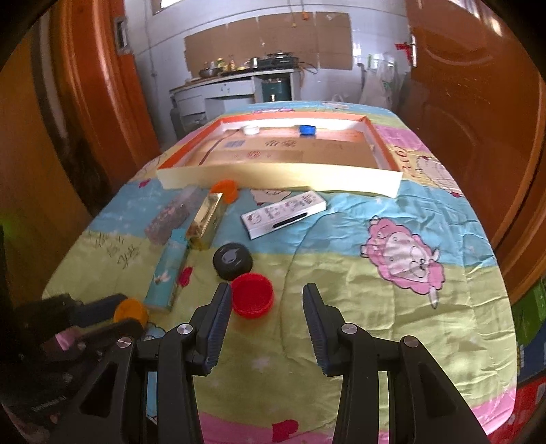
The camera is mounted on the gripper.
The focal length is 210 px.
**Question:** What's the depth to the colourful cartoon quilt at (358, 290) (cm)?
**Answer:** 13.5

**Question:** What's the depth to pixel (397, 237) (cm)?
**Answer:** 16.2

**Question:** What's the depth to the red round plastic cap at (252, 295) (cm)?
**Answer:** 13.7

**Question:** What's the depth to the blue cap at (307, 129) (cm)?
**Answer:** 32.2

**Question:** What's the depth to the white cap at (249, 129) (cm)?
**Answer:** 35.8

